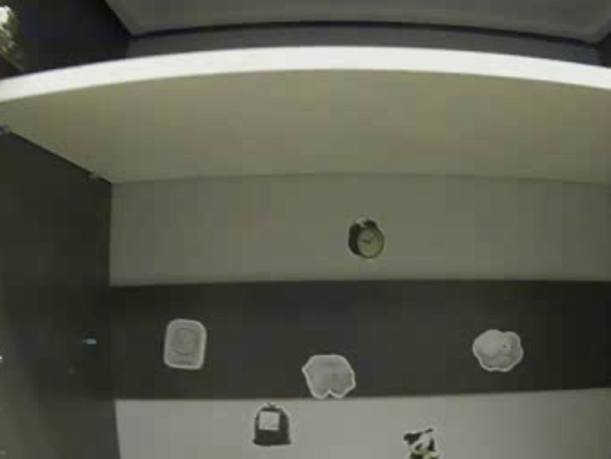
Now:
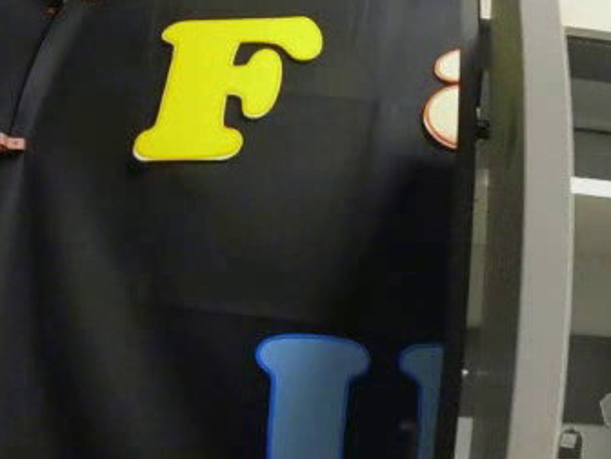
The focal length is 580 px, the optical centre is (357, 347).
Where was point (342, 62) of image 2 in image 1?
hidden
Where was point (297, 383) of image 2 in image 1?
out of view
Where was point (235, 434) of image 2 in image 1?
out of view
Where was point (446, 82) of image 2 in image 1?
hidden
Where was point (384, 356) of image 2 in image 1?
hidden
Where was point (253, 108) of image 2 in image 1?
out of view
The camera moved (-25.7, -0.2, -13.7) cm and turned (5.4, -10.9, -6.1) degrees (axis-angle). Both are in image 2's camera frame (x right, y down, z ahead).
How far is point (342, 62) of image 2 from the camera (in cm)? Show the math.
Same point in image 1: hidden, so can't triangulate
Depth by eye ≈ 83.0 cm
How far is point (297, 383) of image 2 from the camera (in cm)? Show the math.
Same point in image 1: out of view, so can't triangulate
Depth by eye ≈ 83.0 cm
